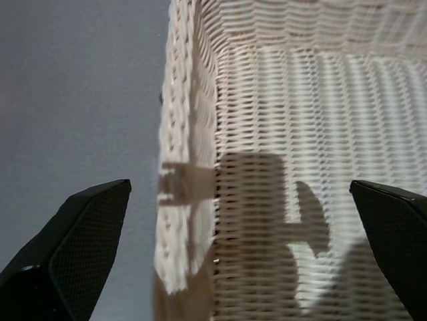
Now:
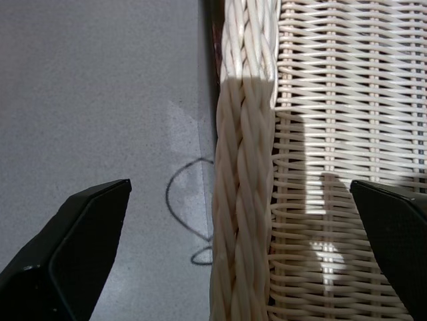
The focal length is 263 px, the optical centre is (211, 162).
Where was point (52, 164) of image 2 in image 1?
[41, 219]
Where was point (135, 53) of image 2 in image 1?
[118, 114]
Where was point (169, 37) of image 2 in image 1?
[148, 99]
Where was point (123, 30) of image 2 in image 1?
[107, 94]
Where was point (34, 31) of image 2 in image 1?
[26, 97]
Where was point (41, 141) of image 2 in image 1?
[31, 198]
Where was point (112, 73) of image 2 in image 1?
[97, 132]
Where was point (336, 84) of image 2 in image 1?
[259, 171]
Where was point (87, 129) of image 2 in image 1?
[74, 184]
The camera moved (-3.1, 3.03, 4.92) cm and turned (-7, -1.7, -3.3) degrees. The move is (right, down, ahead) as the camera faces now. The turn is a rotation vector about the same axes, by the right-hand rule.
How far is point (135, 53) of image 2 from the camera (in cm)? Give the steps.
Same point in image 1: (118, 114)
Lens distortion: small
Corrected for the turn = (118, 114) rotated by (7, 1.7, 3.3) degrees = (128, 75)
Shift in y = 75 - 53 = 22 px
Pixels from centre = 75 - 162 = -87 px
Depth = (focal length * move down - pixels from centre * move ahead) / shift = (263 * 3.03 - (-87) * 4.92) / 22 = (796.89 - (-428.04)) / 22 = 1224.93 / 22 = 55.7 cm
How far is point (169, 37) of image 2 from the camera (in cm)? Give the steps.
Same point in image 1: (148, 99)
Lens distortion: small
Corrected for the turn = (148, 99) rotated by (7, 1.7, 3.3) degrees = (159, 61)
Shift in y = 61 - 37 = 24 px
Pixels from centre = 61 - 162 = -101 px
Depth = (focal length * move down - pixels from centre * move ahead) / shift = (263 * 3.03 - (-101) * 4.92) / 24 = (796.89 - (-496.92)) / 24 = 1293.81 / 24 = 53.9 cm
